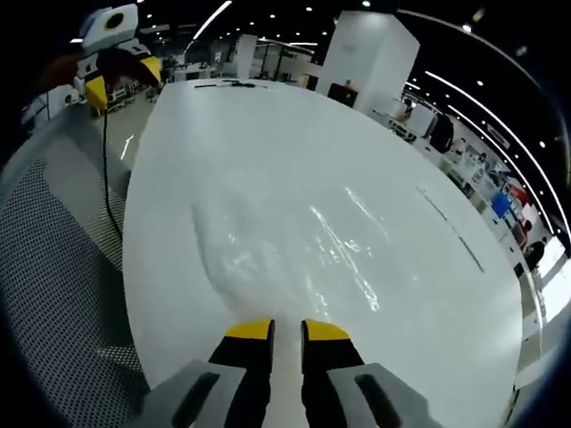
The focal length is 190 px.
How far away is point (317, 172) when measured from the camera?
296mm

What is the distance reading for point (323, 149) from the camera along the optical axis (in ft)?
1.22

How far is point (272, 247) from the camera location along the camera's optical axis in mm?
180

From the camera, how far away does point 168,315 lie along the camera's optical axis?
0.373 feet

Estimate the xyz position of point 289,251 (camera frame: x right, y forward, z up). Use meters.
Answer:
(0.003, 0.182, -0.022)

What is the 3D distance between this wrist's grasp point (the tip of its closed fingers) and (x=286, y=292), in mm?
28

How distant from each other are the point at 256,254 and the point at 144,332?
4.85 inches

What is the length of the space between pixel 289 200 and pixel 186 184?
133mm

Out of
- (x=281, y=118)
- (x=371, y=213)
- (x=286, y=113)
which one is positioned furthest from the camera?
(x=286, y=113)

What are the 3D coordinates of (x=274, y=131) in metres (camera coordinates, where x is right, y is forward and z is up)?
(-0.027, 0.380, 0.217)

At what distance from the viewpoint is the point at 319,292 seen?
16.1 centimetres

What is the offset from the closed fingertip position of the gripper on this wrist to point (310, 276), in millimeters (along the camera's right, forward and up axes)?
(10, 41, 11)

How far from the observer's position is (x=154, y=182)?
7.86 inches

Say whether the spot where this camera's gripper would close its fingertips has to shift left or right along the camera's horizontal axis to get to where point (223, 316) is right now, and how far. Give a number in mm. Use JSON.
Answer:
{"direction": "left", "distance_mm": 59}

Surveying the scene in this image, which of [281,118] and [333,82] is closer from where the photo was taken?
[281,118]

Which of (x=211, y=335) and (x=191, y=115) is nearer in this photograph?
(x=211, y=335)

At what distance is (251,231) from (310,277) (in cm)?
7.3

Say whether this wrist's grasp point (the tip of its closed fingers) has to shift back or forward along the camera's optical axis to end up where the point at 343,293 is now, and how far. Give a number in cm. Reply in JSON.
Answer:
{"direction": "forward", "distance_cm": 3.6}

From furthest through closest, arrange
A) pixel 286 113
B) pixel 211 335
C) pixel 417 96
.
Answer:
1. pixel 417 96
2. pixel 286 113
3. pixel 211 335

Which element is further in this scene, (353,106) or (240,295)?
(353,106)

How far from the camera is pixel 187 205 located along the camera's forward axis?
18.9 cm

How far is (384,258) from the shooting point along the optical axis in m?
0.21

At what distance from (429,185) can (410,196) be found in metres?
0.21

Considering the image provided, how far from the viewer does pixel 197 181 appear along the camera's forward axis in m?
0.22

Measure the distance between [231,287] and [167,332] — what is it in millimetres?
66

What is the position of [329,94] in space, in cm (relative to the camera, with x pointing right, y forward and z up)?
(62.0, 214.9, 193.7)

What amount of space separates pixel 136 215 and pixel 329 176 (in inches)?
11.20
